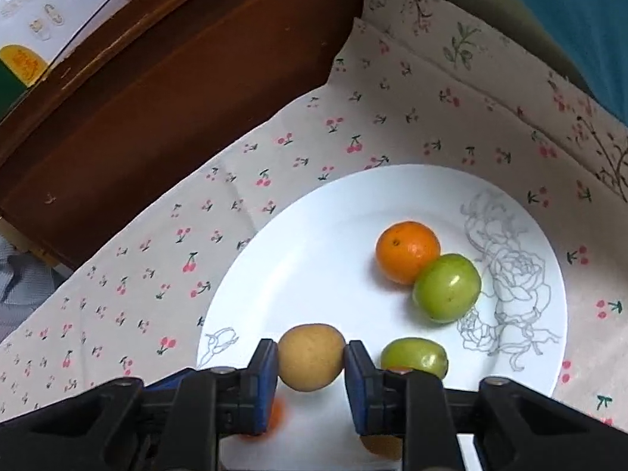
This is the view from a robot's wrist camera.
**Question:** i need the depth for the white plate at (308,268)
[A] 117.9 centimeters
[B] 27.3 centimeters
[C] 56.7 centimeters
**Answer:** [B]

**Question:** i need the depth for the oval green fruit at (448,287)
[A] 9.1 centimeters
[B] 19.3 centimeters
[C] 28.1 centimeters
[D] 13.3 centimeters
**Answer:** [B]

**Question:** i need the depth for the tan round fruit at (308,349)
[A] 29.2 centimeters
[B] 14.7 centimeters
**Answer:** [B]

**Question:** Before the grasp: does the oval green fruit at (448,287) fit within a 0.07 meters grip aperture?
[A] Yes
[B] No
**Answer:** [A]

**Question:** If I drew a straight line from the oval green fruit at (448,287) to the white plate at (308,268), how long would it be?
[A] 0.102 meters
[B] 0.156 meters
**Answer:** [A]

